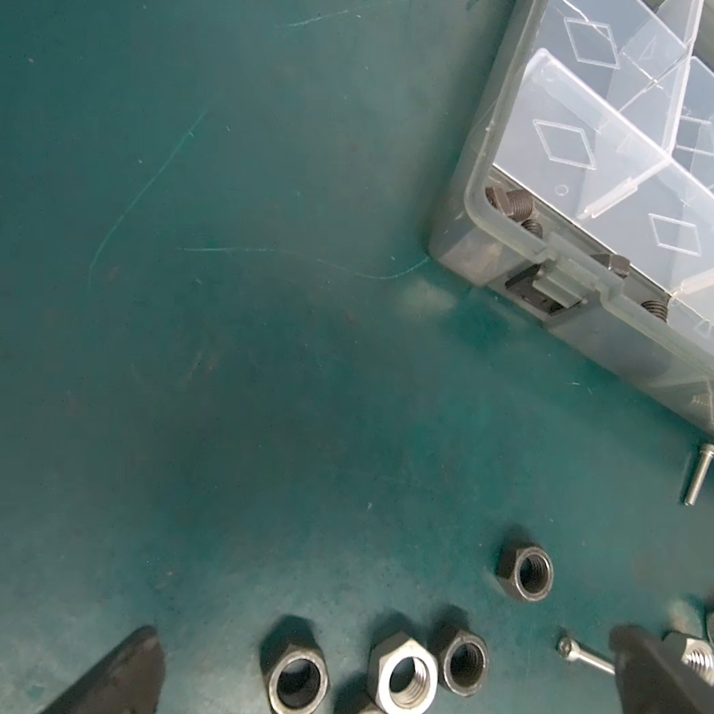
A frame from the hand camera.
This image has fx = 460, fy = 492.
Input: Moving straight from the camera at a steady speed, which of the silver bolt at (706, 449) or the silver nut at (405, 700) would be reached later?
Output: The silver bolt
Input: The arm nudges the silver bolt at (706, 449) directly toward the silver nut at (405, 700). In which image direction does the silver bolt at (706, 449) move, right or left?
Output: Left
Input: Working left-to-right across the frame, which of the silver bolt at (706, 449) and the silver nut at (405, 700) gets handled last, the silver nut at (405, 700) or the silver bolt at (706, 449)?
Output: The silver bolt
